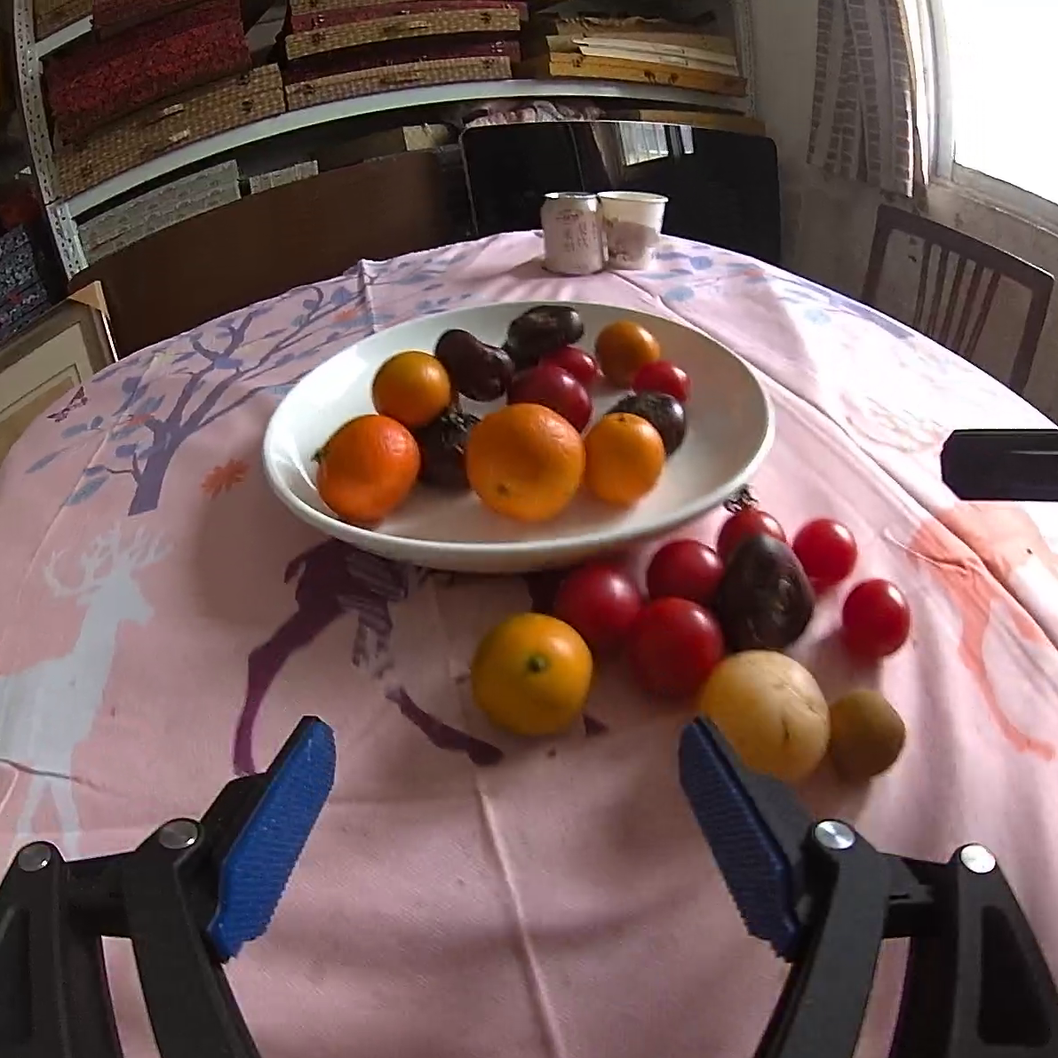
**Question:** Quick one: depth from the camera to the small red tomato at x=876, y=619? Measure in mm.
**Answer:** 160 millimeters

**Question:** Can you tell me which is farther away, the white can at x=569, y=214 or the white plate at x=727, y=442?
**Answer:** the white can

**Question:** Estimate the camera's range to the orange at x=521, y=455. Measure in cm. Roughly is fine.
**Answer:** 20 centimeters

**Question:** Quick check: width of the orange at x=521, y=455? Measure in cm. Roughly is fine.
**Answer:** 5 centimeters

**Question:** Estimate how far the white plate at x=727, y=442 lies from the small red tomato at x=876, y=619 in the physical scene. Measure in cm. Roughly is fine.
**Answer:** 12 centimeters

